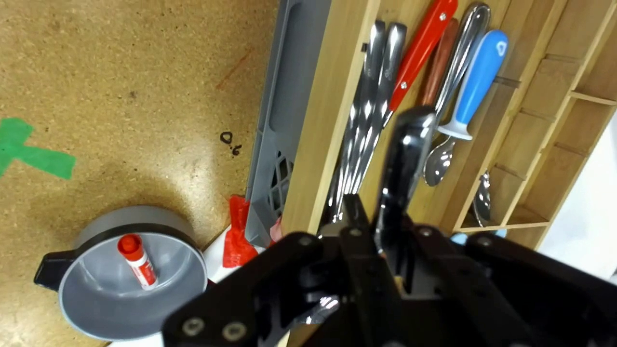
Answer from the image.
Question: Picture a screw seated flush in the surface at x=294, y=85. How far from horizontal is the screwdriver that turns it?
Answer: about 11 degrees

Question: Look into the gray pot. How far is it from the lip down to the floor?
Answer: about 47mm

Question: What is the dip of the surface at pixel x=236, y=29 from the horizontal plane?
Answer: about 0 degrees

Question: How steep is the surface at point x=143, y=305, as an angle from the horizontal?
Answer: about 72 degrees

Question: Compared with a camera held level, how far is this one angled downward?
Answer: about 54 degrees

